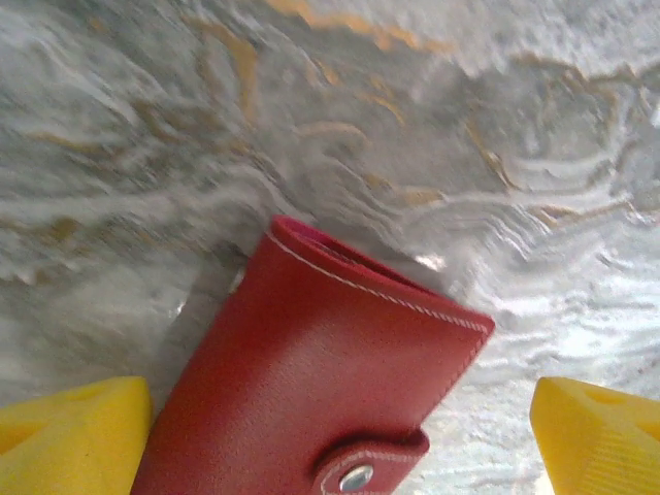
### Distance, please: fingertips to the red card holder near column 310, row 386. Answer in millimeters. Digits only.
8

